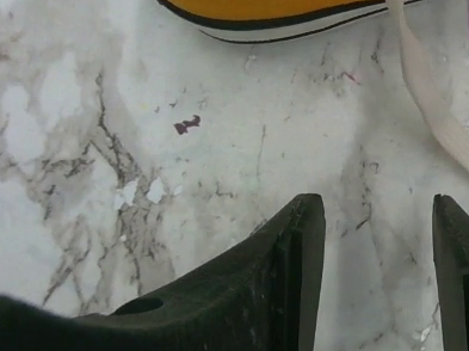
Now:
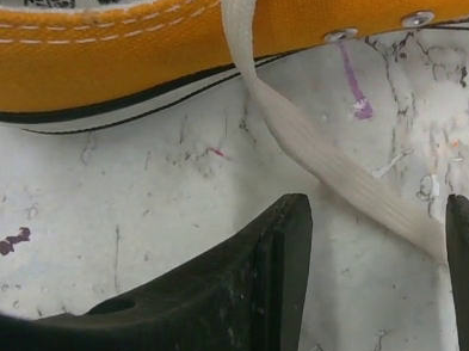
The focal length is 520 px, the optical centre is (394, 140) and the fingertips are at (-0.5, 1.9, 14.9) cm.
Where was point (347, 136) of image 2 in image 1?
[461, 79]
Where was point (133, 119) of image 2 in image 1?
[289, 39]
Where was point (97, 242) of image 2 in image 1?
[247, 136]
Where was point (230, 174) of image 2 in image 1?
[358, 97]
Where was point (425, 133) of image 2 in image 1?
out of view
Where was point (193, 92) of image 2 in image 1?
[341, 22]
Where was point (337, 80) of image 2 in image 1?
[460, 28]
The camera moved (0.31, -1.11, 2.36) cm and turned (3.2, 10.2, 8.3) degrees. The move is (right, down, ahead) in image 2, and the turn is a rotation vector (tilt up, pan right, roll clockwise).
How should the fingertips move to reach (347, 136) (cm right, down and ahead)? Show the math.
In image 1: (461, 79)
Lens distortion: small
Corrected for the turn = (461, 79) rotated by (-3.2, -10.2, -8.3) degrees = (361, 106)
Disparity in y = 106 - 136 = -30 px
Pixels from centre = 106 - 140 = -34 px
Depth = (focal length · move down - pixels from centre · move ahead) / disparity = (520 · (-1.11) - (-34) · 2.36) / (-30) = (-577.2 - (-80.24)) / (-30) = -496.96 / (-30) = 16.6 cm
Right of the camera = (x - centre x) · depth / focal length = (347 - 394) · 16.6 / 520 = -1.5 cm
Down from the camera = (y - centre y) · depth / focal length = (136 - 140) · 16.6 / 520 = -0.1 cm
From the fingertips = (right, down, depth) - fingertips = (-1.5, -0.1, 16.6) - (-0.5, 1.9, 14.9) = (-1.0, -2.0, 1.7) cm
Between the fingers? no
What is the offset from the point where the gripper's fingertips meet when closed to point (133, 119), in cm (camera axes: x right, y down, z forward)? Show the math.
In image 1: (289, 39)
Lens distortion: small
Corrected for the turn = (289, 39) rotated by (-3.2, -10.2, -8.3) degrees = (177, 88)
Disparity in x = 177 - 133 = 44 px
Pixels from centre = 177 - 394 = -217 px
Depth = (focal length · move right - pixels from centre · move ahead) / disparity = (520 · 0.31 - (-217) · 2.36) / 44 = (161.2 - (-512.12)) / 44 = 673.32 / 44 = 15.3 cm
Right of the camera = (x - centre x) · depth / focal length = (133 - 394) · 15.3 / 520 = -7.7 cm
Down from the camera = (y - centre y) · depth / focal length = (119 - 140) · 15.3 / 520 = -0.6 cm
From the fingertips = (right, down, depth) - fingertips = (-7.7, -0.6, 15.3) - (-0.5, 1.9, 14.9) = (-7.2, -2.5, 0.4) cm
Between the fingers? no
